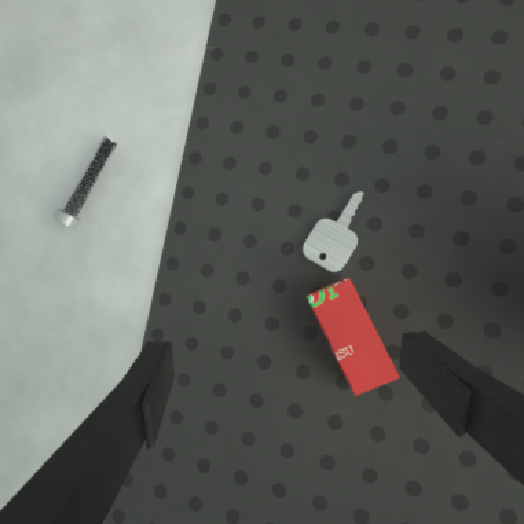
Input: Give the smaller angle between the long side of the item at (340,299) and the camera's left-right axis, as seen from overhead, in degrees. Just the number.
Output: 65
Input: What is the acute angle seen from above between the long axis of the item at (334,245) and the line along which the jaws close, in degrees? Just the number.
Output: 56
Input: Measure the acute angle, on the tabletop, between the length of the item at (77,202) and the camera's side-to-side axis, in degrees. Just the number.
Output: 60
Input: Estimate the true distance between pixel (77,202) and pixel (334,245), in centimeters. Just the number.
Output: 16
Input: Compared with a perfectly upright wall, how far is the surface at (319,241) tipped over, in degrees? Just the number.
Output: 90
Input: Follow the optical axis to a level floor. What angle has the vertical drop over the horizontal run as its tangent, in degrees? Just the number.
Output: 83
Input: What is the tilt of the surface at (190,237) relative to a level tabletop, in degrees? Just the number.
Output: 0
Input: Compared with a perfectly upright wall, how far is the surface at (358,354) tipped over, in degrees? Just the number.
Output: 90
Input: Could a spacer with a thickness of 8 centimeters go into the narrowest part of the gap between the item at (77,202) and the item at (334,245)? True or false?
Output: true
